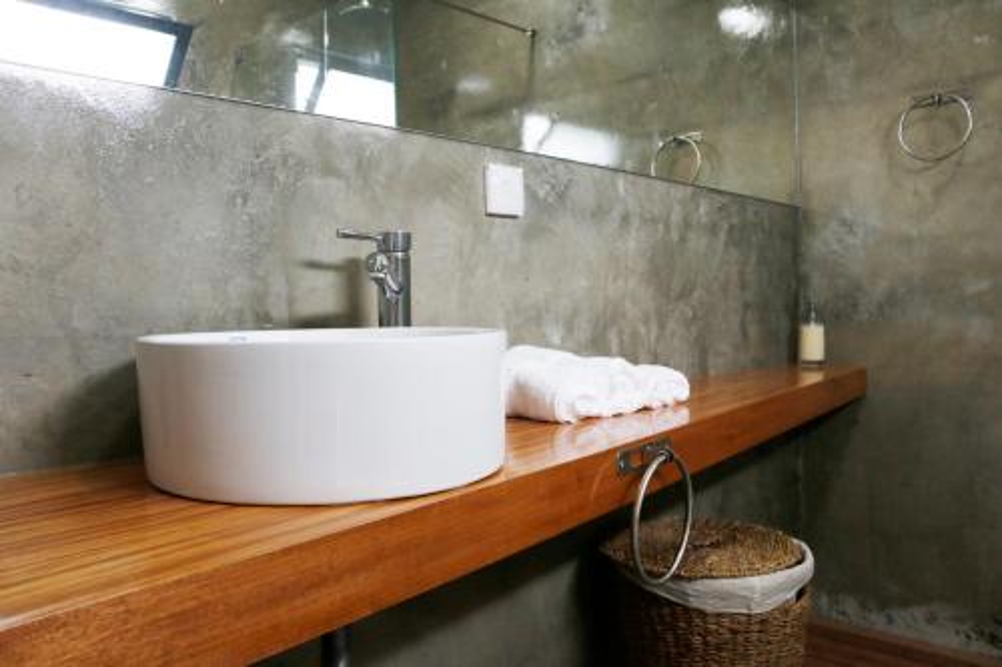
depth from camera for the soap dispenser bottle at x=812, y=337
I need it in m.
2.50
The chrome ring holder at x=638, y=507 — depth (m)?
1.40
Identify the one closer to the camera: the woven basket rim or the white folded towel.
white folded towel
Along the viewing direction, how far away is the white basket liner (m)?
1.72
What distance separates the white vessel sink from the camera (m)?
1.09
Checking: how far is the point at x=89, y=97 from my camera right now (m)?
1.26
For this photo, is the point at x=325, y=371 or the point at x=107, y=193 closer to the camera?
point at x=325, y=371
